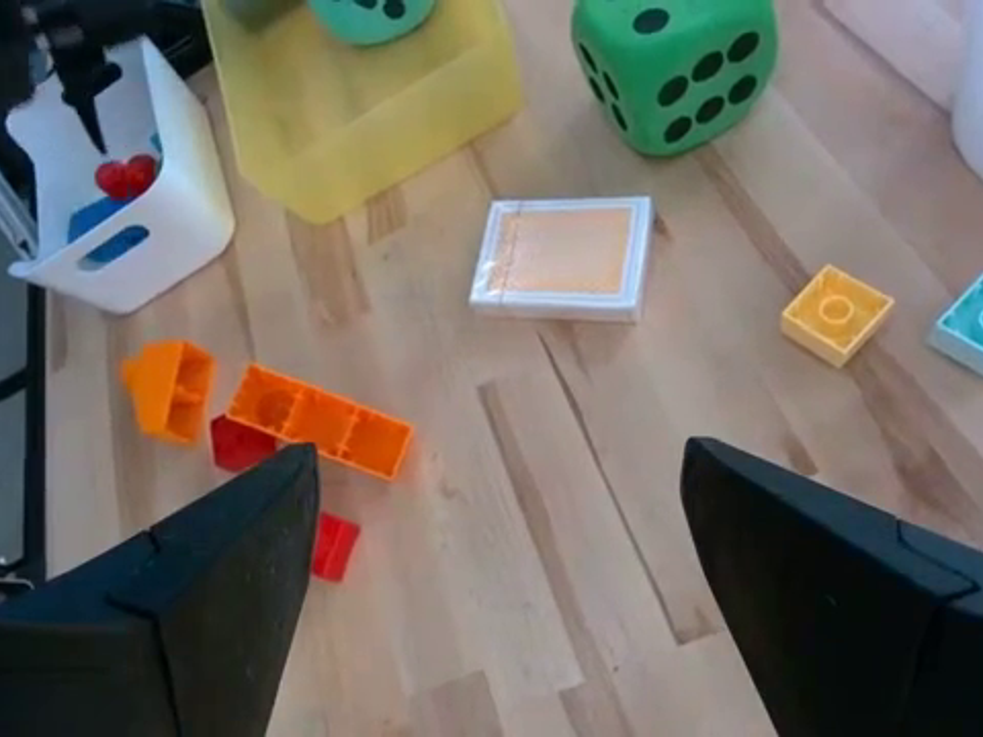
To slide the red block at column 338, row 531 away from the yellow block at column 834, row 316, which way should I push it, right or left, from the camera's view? Left.
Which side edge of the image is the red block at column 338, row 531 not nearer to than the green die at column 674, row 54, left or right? Right.
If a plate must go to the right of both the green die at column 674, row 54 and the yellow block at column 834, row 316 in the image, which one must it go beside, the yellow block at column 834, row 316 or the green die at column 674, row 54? The yellow block.
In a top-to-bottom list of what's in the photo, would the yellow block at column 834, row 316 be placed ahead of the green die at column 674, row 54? No.
